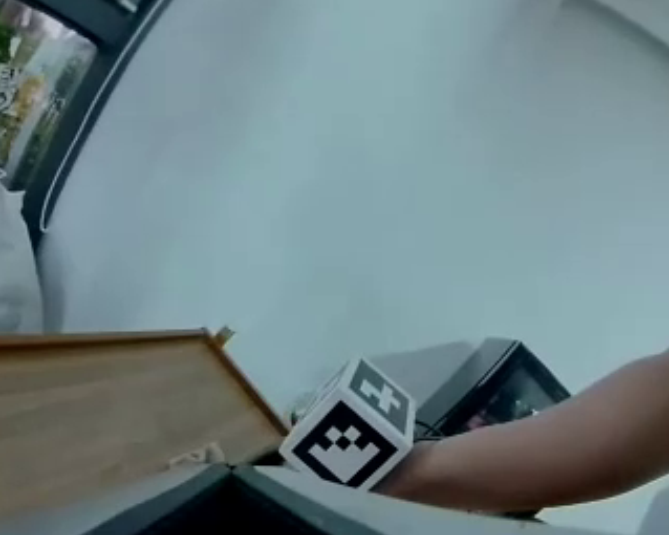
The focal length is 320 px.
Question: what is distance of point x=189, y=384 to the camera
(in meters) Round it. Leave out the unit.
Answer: 0.36

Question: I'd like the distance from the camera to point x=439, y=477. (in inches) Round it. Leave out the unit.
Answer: 9

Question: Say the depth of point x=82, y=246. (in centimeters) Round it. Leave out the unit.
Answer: 43

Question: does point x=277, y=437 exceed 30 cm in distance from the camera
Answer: yes

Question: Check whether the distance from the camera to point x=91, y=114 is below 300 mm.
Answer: no

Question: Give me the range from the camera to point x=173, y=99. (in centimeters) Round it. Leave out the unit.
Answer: 43

